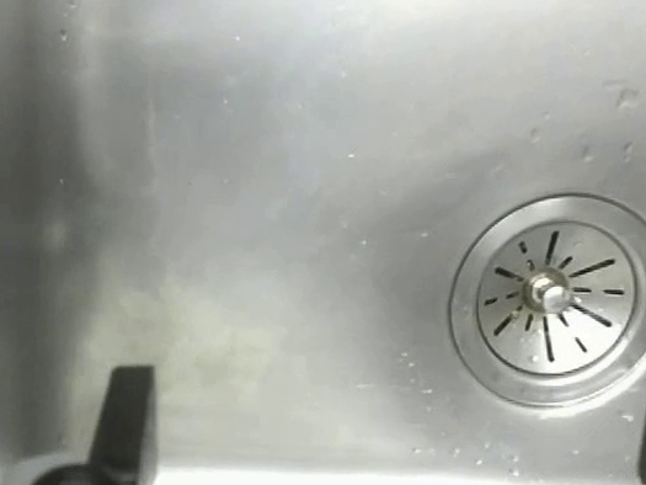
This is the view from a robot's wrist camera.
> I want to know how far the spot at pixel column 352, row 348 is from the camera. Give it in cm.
The depth is 46.8 centimeters.
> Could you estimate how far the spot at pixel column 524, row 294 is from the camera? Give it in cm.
That's 47.0 centimeters.
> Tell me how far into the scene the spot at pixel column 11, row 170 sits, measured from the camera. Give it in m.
Roughly 0.355 meters.
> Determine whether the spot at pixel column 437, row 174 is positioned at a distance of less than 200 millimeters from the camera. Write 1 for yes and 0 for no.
0
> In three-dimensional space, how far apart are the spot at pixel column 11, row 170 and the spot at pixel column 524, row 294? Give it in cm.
It's about 26.0 centimeters.
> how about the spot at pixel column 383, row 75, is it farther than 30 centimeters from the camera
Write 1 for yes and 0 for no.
1
